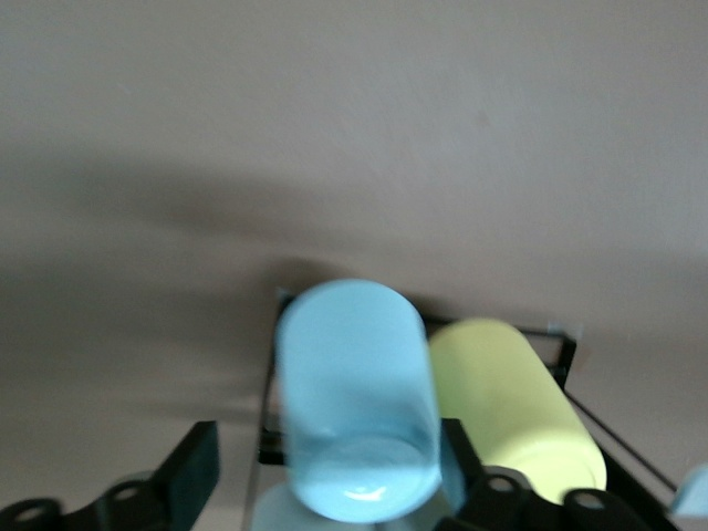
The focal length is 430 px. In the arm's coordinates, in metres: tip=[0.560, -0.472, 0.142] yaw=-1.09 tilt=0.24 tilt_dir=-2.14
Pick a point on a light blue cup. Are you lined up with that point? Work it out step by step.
Light blue cup: at (362, 420)
Where the gripper would land: (330, 432)
Error right in the picture ≈ 0.012 m
Error up in the picture ≈ 0.008 m
Picture right, in the arm's axes = (cos(yaw), sin(yaw)) = (cos(-1.09), sin(-1.09)) = (0.462, -0.887)
Picture up, in the arm's axes = (-sin(yaw), cos(yaw)) = (0.887, 0.462)
Move = error right × picture right + error up × picture up = 0.012 × (0.462, -0.887) + 0.008 × (0.887, 0.462) = (0.013, -0.007) m
Target = tip + move = (0.560, -0.472) + (0.013, -0.007) = (0.573, -0.479) m
Length of the move = √(0.013² + (-0.007)²) = 0.015 m
Lined up (within 0.02 m)? 0.015 < 0.02, so yes
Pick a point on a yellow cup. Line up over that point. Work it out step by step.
Yellow cup: at (495, 386)
Where the gripper would land: (330, 432)
Error right in the picture ≈ 0.077 m
Error up in the picture ≈ -0.002 m
Picture right, in the arm's axes = (cos(yaw), sin(yaw)) = (cos(-1.09), sin(-1.09)) = (0.462, -0.887)
Picture up, in the arm's axes = (-sin(yaw), cos(yaw)) = (0.887, 0.462)
Move = error right × picture right + error up × picture up = 0.077 × (0.462, -0.887) + (-0.002) × (0.887, 0.462) = (0.034, -0.069) m
Target = tip + move = (0.560, -0.472) + (0.034, -0.069) = (0.594, -0.541) m
Length of the move = √(0.034² + (-0.069)²) = 0.077 m
Lined up to begin with (within 0.02 m)? 0.077 ≥ 0.02, so no
